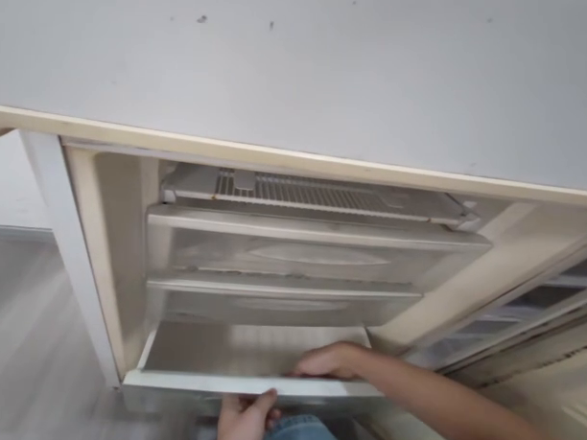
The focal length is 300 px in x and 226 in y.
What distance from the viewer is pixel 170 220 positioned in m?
0.28

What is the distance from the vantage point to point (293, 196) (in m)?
0.36

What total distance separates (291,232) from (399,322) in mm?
352

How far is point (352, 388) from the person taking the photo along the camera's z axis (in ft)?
1.62

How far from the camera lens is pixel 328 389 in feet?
1.59

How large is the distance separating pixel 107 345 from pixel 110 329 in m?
0.07

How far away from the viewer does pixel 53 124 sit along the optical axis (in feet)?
0.33

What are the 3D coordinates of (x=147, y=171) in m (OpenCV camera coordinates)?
(-0.131, -0.057, 0.249)

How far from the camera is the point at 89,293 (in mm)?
319

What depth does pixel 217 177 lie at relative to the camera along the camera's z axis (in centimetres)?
34.3

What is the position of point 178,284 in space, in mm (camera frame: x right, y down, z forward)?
(-148, 109, 387)

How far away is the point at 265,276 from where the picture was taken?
38.0cm

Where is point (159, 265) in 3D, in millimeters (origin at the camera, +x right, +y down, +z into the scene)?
(-162, 72, 358)

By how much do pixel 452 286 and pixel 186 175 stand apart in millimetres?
406

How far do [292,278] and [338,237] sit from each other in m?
0.10

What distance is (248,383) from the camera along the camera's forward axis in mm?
464

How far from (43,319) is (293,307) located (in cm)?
65.3
